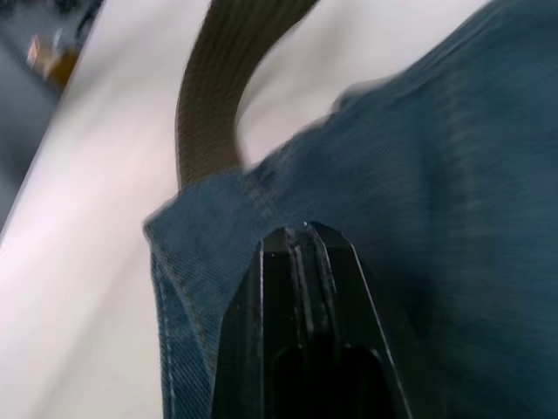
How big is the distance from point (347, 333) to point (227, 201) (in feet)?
0.220

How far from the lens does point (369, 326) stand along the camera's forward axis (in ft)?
0.195

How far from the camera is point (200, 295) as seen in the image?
0.319 feet

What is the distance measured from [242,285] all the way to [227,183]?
2.17 inches

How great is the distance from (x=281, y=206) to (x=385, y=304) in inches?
2.15

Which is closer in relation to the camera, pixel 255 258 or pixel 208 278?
pixel 255 258

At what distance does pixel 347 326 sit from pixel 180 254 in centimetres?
6.1

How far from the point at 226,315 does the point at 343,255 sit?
27 millimetres

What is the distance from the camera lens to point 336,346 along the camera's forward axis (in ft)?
0.187

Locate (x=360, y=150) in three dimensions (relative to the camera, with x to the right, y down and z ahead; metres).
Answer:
(0.028, -0.019, 0.113)

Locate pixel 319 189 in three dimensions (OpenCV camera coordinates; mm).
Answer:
(14, -6, 111)

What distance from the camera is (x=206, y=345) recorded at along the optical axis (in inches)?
3.53

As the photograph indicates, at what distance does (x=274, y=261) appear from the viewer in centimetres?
6.8

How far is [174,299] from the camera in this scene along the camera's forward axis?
99 mm

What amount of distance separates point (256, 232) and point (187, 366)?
0.042 m

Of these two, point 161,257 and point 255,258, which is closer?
point 255,258

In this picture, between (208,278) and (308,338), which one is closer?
(308,338)

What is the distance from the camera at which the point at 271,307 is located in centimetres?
6.0

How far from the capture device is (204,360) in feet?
0.290

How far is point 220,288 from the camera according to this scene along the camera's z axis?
0.098 metres

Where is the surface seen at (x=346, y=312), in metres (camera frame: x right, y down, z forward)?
(0.012, 0.019, 0.061)
